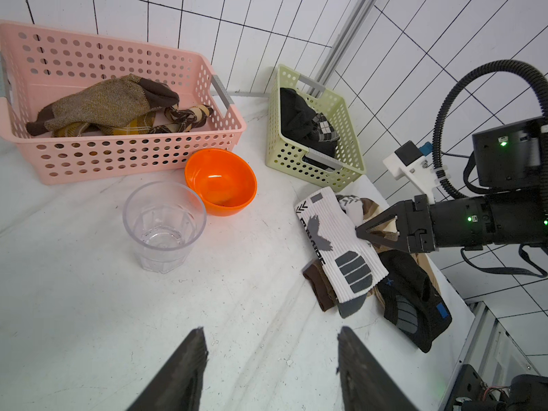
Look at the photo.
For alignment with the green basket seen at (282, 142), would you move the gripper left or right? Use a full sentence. For alignment with the green basket seen at (282, 142), the direction of travel is right.
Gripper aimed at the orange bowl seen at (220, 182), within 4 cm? Nope.
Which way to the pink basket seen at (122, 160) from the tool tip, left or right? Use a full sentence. The pink basket seen at (122, 160) lies to the gripper's left.
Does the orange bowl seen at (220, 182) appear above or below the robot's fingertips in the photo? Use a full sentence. In the photo, the orange bowl seen at (220, 182) is above the robot's fingertips.
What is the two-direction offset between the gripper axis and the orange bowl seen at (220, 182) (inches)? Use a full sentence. To line the gripper up with the orange bowl seen at (220, 182) in its own frame, it should move 3 in to the left and 2 in down.
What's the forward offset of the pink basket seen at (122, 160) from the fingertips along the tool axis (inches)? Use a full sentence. Only counting the approach direction, the pink basket seen at (122, 160) is forward of the fingertip plane by 10 in.
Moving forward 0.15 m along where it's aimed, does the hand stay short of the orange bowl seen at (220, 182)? Yep.
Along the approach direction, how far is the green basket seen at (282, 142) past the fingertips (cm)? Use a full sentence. The green basket seen at (282, 142) lies ahead of the gripper tips, along the gripper axis, by 38 cm.
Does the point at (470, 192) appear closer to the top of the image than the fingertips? Yep.
